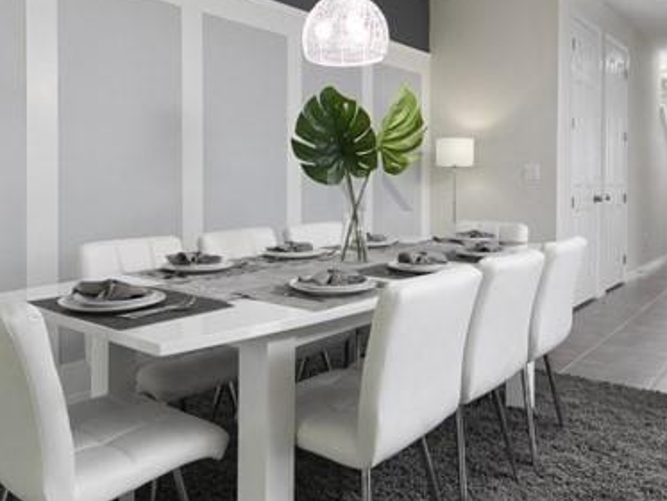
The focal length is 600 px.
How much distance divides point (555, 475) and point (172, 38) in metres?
2.79

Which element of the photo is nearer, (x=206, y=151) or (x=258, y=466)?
(x=258, y=466)

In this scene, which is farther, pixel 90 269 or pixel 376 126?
pixel 376 126

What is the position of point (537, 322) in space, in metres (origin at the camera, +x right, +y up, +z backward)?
(0.78, -0.27, -2.27)

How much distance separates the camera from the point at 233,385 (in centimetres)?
258

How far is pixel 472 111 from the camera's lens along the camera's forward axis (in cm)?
503

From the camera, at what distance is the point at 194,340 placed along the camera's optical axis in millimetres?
1293

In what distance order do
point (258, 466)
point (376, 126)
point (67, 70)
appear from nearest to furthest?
point (258, 466) < point (67, 70) < point (376, 126)

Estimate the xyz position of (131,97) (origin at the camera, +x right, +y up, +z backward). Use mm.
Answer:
(-1039, 796, -3089)

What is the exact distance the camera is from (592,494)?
6.80ft

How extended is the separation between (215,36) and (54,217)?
54.7 inches

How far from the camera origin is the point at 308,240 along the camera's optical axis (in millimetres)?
3120

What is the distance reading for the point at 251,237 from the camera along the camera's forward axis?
286 cm

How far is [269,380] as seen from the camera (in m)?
1.52

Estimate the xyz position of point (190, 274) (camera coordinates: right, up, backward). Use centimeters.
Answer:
(-49, -8, -211)

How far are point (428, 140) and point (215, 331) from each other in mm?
4333

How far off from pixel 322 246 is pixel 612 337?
7.51 feet

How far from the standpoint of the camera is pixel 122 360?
6.28ft

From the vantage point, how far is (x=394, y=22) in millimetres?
4810

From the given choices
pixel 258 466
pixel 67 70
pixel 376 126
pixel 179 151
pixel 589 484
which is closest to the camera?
pixel 258 466

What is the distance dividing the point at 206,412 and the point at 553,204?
10.1 ft

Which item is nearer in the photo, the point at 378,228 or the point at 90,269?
the point at 90,269

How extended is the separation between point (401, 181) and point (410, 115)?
2903 mm
